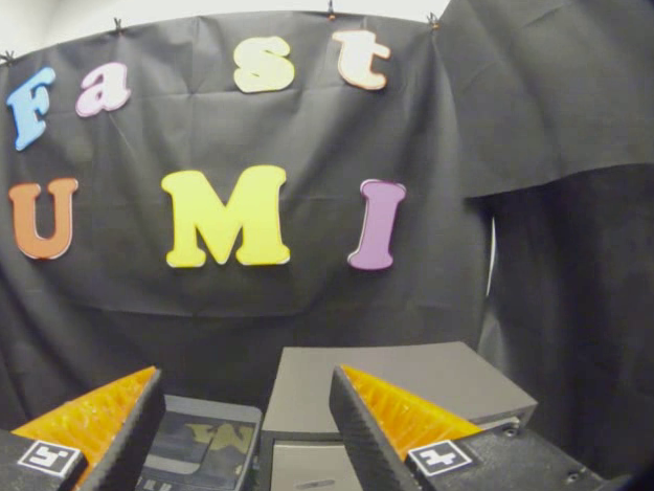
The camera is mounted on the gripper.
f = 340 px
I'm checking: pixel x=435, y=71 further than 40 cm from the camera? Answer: yes
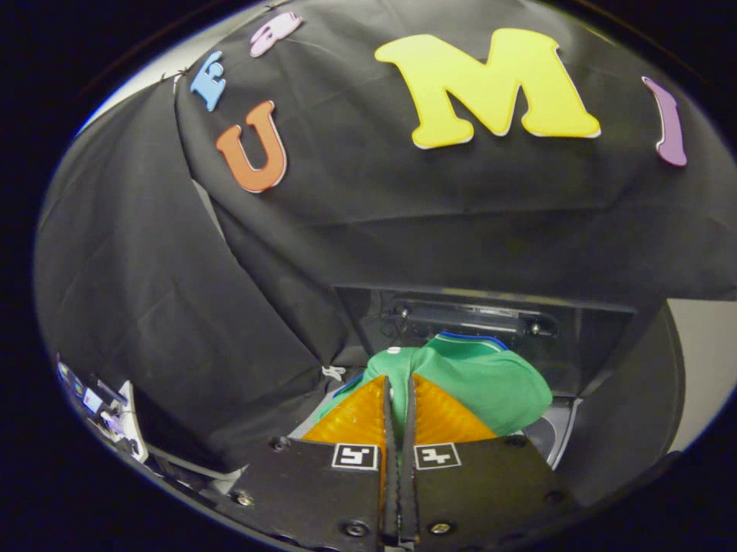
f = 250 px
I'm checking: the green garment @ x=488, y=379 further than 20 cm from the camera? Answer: no
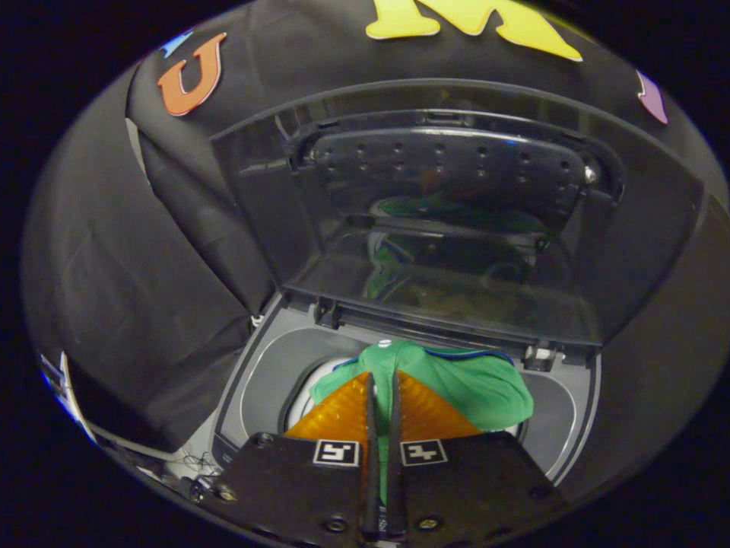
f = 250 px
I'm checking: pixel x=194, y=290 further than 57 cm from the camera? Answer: yes
